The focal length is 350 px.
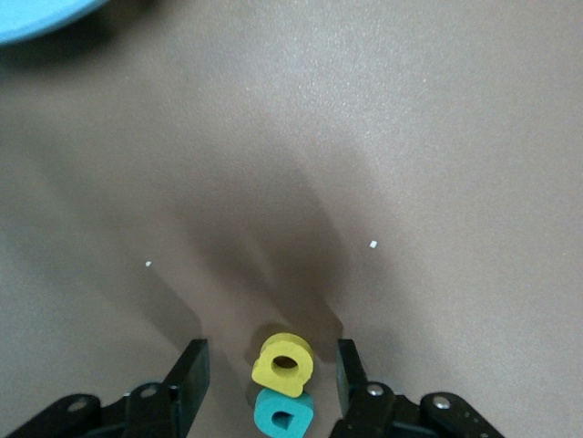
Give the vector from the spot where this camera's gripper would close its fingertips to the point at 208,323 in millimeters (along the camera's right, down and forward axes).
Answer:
(-28, -18, -8)

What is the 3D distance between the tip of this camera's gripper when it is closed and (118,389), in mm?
74

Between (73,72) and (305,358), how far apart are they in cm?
14.7

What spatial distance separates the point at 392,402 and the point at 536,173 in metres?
0.10

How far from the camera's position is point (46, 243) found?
0.15 metres

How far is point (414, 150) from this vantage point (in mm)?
139

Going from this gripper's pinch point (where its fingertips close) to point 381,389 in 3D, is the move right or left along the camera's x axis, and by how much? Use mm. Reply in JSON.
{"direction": "right", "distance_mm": 38}

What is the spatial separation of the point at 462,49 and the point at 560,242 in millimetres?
88

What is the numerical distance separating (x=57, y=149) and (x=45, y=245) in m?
0.04

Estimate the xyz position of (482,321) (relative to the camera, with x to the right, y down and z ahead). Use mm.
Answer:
(82, 43, 153)

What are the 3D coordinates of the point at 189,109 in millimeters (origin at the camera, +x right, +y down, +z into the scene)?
(-41, -44, 137)

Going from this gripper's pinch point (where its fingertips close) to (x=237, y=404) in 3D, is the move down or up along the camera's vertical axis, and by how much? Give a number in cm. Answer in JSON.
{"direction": "down", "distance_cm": 2.3}

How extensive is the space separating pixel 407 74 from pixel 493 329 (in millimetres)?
114

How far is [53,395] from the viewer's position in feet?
0.55

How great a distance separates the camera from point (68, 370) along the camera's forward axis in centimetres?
16.3

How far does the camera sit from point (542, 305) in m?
0.15

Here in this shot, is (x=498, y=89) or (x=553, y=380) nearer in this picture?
(x=498, y=89)

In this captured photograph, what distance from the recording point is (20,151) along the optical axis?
0.14 metres

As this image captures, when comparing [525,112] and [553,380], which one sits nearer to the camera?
[525,112]

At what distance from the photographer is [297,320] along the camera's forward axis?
0.15 metres

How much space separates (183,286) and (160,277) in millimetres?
10

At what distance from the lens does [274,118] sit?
0.14 meters

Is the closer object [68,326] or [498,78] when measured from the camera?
[498,78]

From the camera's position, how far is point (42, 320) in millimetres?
158

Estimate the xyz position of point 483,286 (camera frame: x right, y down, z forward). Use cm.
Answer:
(8.0, 2.7, 14.9)
